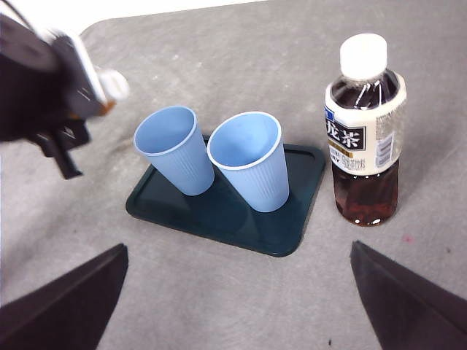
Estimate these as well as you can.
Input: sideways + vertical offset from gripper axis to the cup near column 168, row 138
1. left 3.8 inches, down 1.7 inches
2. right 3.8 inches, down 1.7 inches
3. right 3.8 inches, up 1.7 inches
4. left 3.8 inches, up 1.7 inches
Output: 1
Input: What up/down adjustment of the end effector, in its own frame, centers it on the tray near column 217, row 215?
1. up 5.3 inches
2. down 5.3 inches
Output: 2
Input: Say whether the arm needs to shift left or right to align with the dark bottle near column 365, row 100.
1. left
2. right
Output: 2
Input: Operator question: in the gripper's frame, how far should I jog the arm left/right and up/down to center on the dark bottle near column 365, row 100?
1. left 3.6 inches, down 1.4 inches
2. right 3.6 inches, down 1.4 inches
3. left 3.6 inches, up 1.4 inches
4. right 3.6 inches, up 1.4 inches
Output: 4
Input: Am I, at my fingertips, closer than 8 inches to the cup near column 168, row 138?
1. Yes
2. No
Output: 2
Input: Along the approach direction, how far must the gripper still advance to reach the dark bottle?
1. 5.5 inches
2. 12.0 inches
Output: 1
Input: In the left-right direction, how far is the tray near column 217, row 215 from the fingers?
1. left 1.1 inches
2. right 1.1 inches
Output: 1
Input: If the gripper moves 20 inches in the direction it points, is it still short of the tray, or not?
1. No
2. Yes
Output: 1
